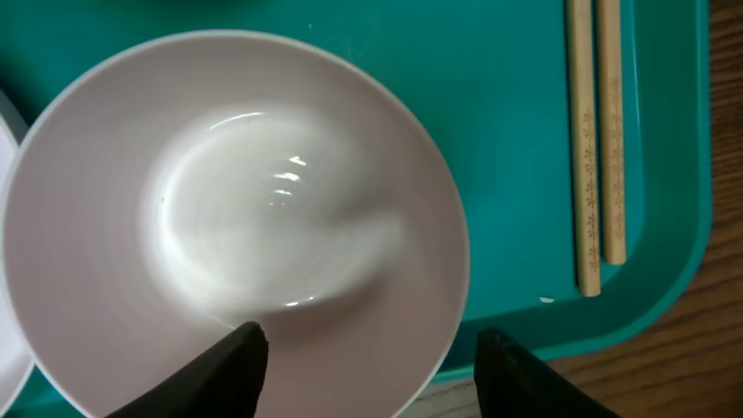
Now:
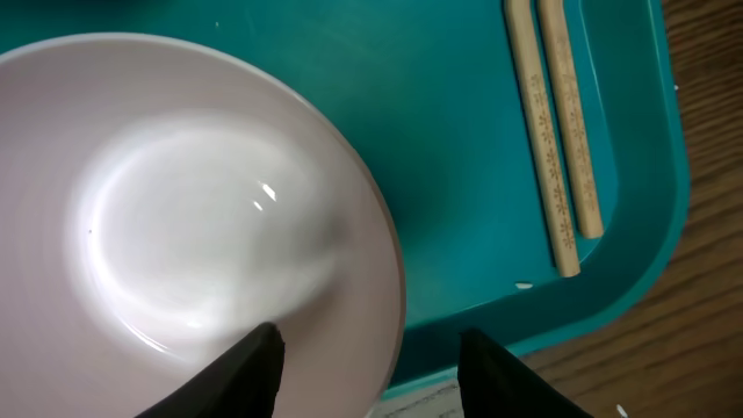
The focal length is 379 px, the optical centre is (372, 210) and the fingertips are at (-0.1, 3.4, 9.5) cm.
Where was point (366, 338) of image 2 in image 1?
[411, 328]
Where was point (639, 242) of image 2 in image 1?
[657, 273]
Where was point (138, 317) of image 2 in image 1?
[194, 283]
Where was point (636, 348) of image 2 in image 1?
[637, 370]
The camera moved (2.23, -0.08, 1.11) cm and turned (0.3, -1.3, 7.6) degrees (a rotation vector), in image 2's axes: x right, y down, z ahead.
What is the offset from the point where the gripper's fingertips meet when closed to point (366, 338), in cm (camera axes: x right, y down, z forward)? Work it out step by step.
Match in image 1: (411, 328)
Lens distortion: small
Without the rotation = (411, 328) rotated by (-0.3, 1.3, -7.6) degrees = (435, 324)
Disparity in x = 435 - 366 = 69 px
Pixels from centre = 435 - 372 = 63 px
Depth = (focal length × move right - pixels from centre × move ahead) / disparity = (379 × 2.23 - 63 × 1.11) / 69 = (845.17 - 69.93) / 69 = 775.24 / 69 = 11.2 cm
Right of the camera = (x - centre x) × depth / focal length = (366 - 372) × 11.2 / 379 = -0.2 cm
Down from the camera = (y - centre y) × depth / focal length = (338 - 210) × 11.2 / 379 = 3.8 cm
From the fingertips = (right, down, depth) - fingertips = (-0.2, 3.8, 11.2) - (-0.1, 3.4, 9.5) = (-0.1, 0.4, 1.7) cm
Between the fingers? maybe
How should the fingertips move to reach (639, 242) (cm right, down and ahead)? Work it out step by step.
Match in image 1: (657, 273)
Lens distortion: small
Without the rotation = (657, 273) rotated by (-0.3, 1.3, -7.6) degrees = (677, 237)
Disparity in x = 677 - 639 = 38 px
Pixels from centre = 677 - 372 = 305 px
Depth = (focal length × move right - pixels from centre × move ahead) / disparity = (379 × 2.23 - 305 × 1.11) / 38 = (845.17 - 338.55) / 38 = 506.62 / 38 = 13.3 cm
Right of the camera = (x - centre x) × depth / focal length = (639 - 372) × 13.3 / 379 = 9.4 cm
Down from the camera = (y - centre y) × depth / focal length = (242 - 210) × 13.3 / 379 = 1.1 cm
From the fingertips = (right, down, depth) - fingertips = (9.4, 1.1, 13.3) - (-0.1, 3.4, 9.5) = (9.5, -2.3, 3.8) cm
Between the fingers? no
